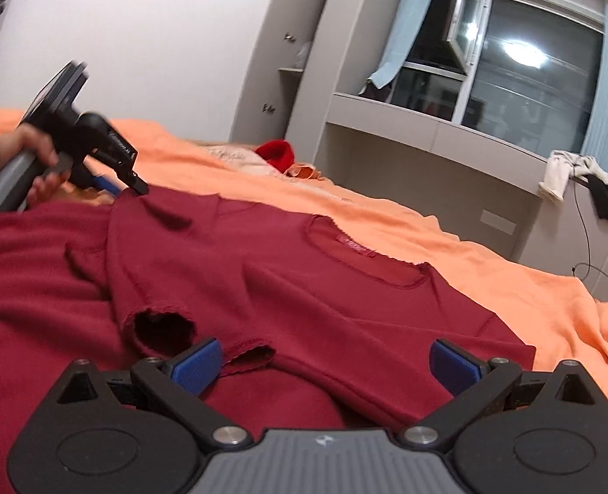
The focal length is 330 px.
### How far back from the lens is the spot at (298, 143)? Round it. Answer in a sentence.
That's 2.1 meters.

### Range to the spot at (391, 189)? Round it. Tell me briefly.
Close to 2.3 meters.

### Is the spot at (73, 122) further back in the scene than the spot at (226, 121)? Yes or no?
No

### What's the z-distance of the spot at (454, 114) from the camera? Round it. Tell me briefly.
Approximately 2.1 meters.

### Tell me the distance from the viewpoint to the spot at (475, 102). Round it. Tell me briefly.
Roughly 2.1 meters.

